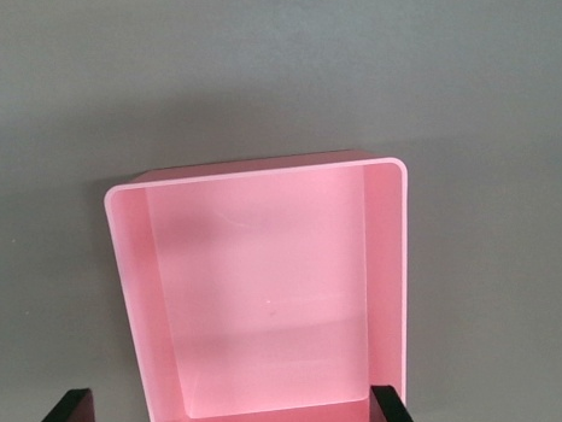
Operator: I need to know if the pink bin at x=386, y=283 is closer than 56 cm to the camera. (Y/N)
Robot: Y
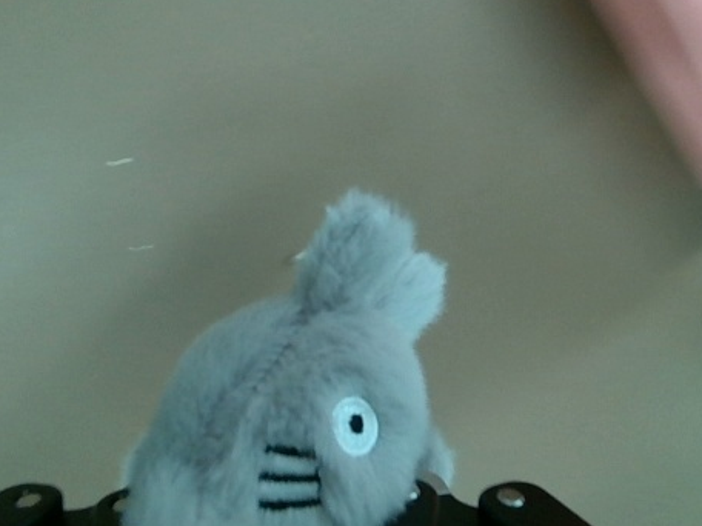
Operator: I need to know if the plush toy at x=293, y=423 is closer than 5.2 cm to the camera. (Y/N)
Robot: N
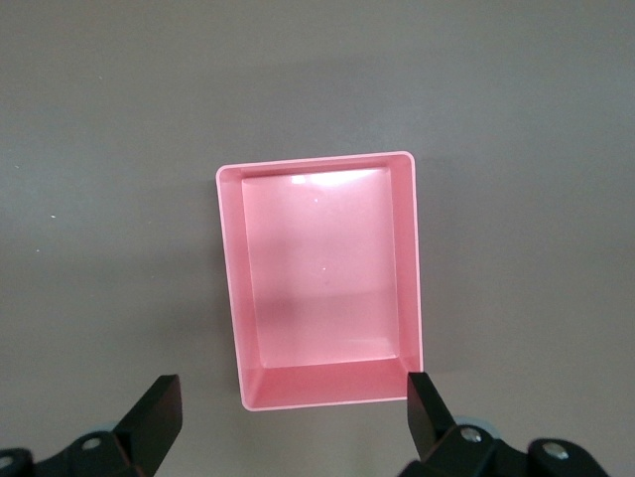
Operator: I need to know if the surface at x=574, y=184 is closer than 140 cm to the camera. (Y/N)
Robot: Y
